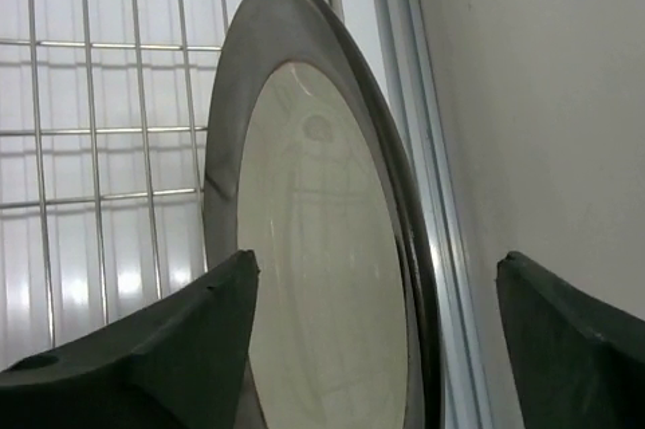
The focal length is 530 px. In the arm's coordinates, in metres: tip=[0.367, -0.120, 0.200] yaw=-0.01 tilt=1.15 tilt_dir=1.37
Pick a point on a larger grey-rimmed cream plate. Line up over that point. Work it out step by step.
Larger grey-rimmed cream plate: at (356, 421)
Going straight down, the gripper lands at: (378, 264)
Error right in the image ≈ 0.010 m (as if seen from straight overhead; perspective puts the point's pixel left of the landing spot)
Error up in the image ≈ -0.049 m
Image right, in the arm's axes = (cos(yaw), sin(yaw)) = (cos(-0.01), sin(-0.01)) = (1.000, -0.010)
Image up, in the arm's axes = (-sin(yaw), cos(yaw)) = (0.010, 1.000)
Move = error right · image right + error up · image up = 0.010 · (1.000, -0.010) + (-0.049) · (0.010, 1.000) = (0.010, -0.049) m
Target = tip + move = (0.367, -0.120) + (0.010, -0.049) = (0.377, -0.169) m
Distance to move = √(0.010² + (-0.049)²) = 0.050 m
Lined up to begin with (within 0.02 m)? 0.050 ≥ 0.02, so no
